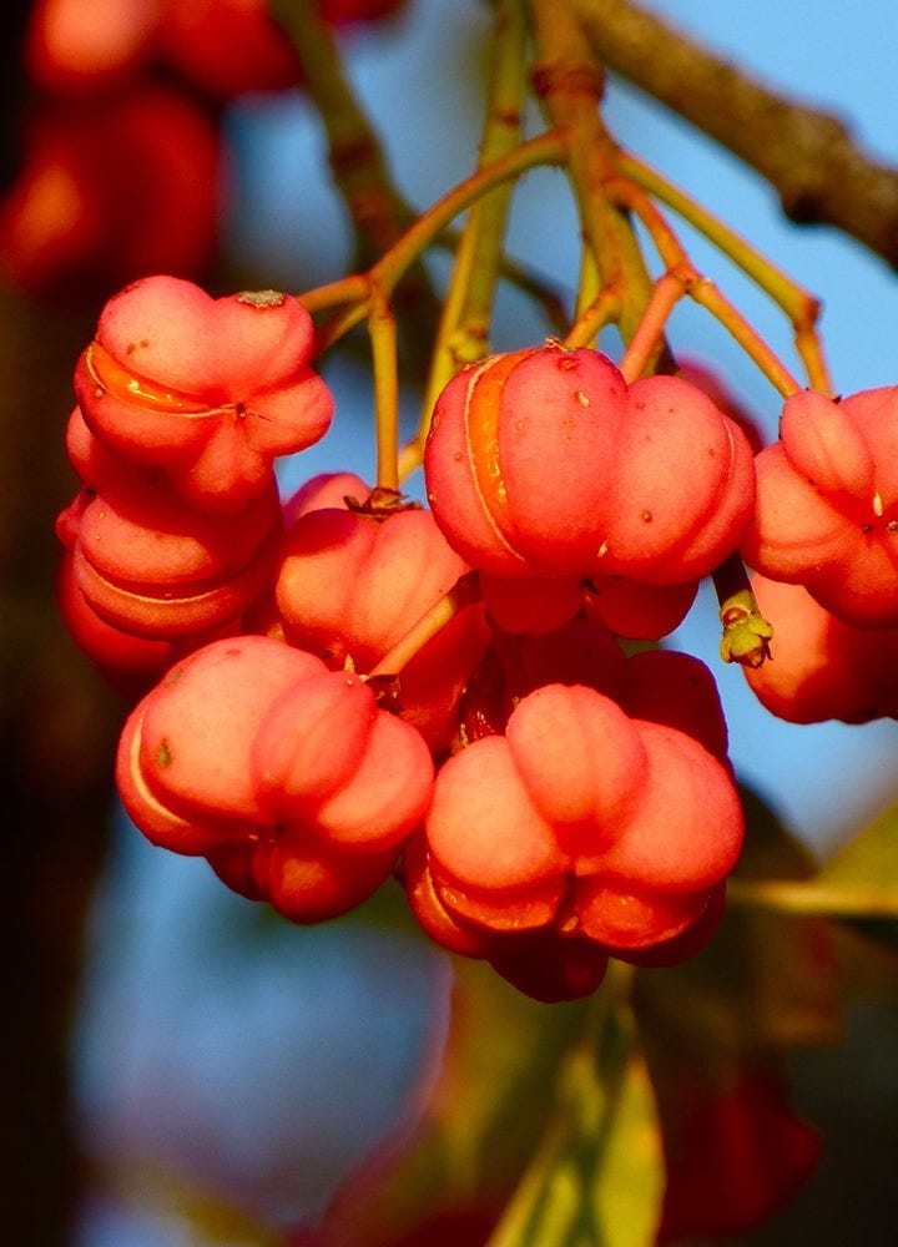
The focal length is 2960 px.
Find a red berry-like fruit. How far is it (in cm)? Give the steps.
Pixel: (586, 471)
Endpoints: (427, 444), (753, 499)
Apparent span = sqrt((753 - 427)**2 + (499 - 444)**2) = 331 px
Actual span ~ 1.2 cm
Distance from the camera = focal length * actual span / apparent span = 2960 * 1.2 / 331 = 10.7 cm
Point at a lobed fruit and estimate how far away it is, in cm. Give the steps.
Pixel: (583, 824)
Endpoints: (408, 889), (727, 772)
Apparent span = sqrt((727 - 408)**2 + (889 - 772)**2) = 340 px
Actual span ~ 1.3 cm
Distance from the camera = focal length * actual span / apparent span = 2960 * 1.3 / 340 = 11.3 cm
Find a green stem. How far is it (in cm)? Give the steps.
Pixel: (440, 220)
Endpoints: (321, 334), (550, 132)
Apparent span = sqrt((550 - 321)**2 + (334 - 132)**2) = 305 px
Actual span ~ 1.3 cm
Distance from the camera = focal length * actual span / apparent span = 2960 * 1.3 / 305 = 12.6 cm
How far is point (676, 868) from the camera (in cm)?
11.1
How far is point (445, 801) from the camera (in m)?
0.110
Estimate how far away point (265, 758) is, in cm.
11.0
